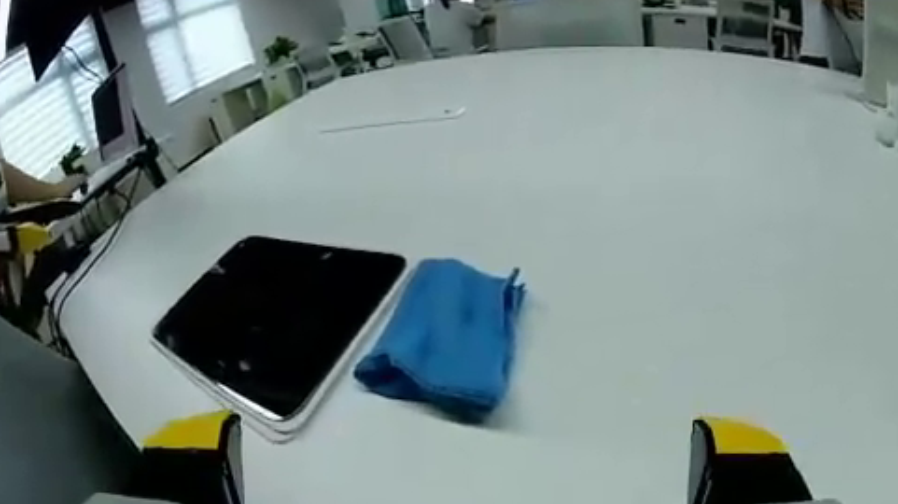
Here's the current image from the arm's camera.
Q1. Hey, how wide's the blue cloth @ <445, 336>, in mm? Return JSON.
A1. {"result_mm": 73}

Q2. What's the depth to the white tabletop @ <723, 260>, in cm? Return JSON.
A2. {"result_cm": 22.9}

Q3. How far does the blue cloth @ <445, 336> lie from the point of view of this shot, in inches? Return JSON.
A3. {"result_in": 8.1}

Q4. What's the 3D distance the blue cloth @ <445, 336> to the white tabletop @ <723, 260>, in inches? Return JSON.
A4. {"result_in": 8.0}

